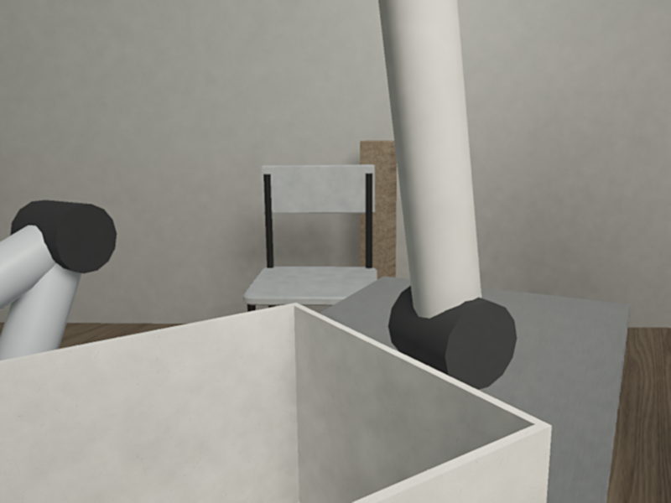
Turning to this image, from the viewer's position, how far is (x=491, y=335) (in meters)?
0.693

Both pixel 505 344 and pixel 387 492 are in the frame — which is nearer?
pixel 387 492

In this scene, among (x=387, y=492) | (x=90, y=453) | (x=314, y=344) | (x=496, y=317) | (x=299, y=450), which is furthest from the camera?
(x=496, y=317)

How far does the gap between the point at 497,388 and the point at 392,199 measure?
1721 millimetres

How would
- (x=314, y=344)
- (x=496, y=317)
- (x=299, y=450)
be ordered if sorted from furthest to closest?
(x=496, y=317)
(x=299, y=450)
(x=314, y=344)

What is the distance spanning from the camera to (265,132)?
284.4cm

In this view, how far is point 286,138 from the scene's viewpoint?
9.330ft

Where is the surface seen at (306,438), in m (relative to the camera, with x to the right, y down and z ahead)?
(-0.029, 0.187, 0.596)

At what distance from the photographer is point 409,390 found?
1.459 ft

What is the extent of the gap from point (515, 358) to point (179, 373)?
0.661 meters

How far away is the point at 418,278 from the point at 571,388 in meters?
0.369

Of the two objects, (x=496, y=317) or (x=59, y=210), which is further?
(x=496, y=317)

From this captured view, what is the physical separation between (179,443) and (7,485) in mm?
137

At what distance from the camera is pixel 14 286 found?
55.8 cm

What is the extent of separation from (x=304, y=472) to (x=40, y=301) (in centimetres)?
31.3

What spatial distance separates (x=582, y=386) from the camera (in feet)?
2.964

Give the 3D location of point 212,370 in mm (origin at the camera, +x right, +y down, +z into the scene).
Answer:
(-113, 110, 547)

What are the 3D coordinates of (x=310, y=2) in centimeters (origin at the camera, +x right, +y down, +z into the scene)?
(-11.3, -113.6, 270.9)

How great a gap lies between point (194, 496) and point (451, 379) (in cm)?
29.5

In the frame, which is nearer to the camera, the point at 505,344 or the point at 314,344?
the point at 314,344

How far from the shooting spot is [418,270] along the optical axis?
2.272 feet

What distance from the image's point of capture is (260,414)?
0.583 meters

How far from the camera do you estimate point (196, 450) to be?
1.809ft
